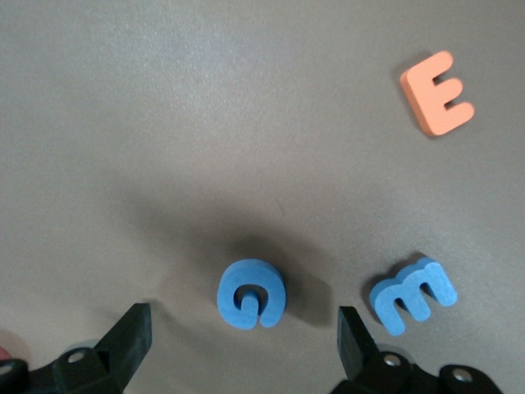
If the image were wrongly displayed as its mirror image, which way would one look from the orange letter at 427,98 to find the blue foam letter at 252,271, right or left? Right
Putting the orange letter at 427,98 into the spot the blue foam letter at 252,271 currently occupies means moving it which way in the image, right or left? Left
